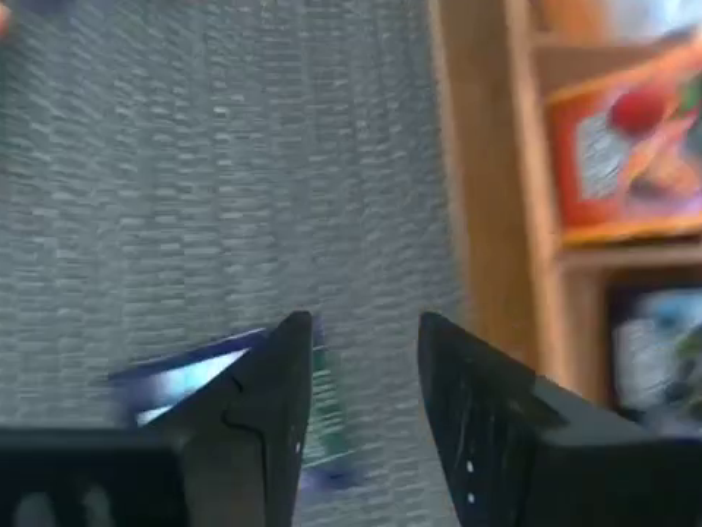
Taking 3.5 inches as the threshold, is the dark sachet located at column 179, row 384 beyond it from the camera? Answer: Yep.
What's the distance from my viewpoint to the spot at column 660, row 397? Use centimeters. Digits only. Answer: 17.7
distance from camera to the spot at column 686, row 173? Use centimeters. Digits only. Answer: 17.6
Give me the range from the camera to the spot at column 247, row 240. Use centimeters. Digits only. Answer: 17.6
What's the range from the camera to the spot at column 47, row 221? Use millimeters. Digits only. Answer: 159
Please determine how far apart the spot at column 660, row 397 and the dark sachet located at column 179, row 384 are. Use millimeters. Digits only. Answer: 171
